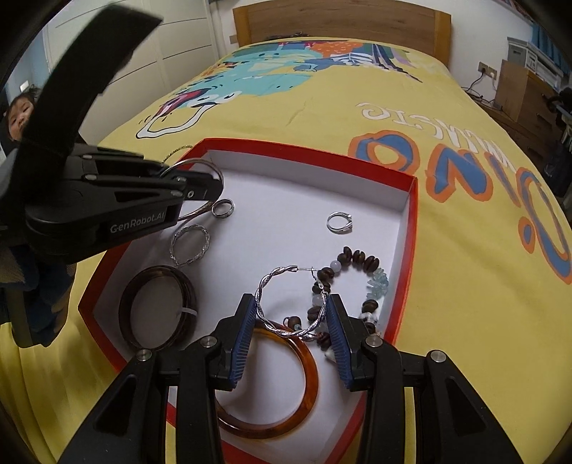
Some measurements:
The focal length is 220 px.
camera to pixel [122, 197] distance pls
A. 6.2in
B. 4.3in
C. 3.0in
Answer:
C
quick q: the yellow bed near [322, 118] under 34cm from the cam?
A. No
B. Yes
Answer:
B
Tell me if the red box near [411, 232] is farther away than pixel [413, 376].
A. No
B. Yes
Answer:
B
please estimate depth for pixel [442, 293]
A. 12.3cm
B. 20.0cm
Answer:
A
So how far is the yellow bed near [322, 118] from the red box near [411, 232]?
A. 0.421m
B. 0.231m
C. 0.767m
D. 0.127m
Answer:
B
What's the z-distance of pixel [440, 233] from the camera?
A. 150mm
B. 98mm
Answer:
A
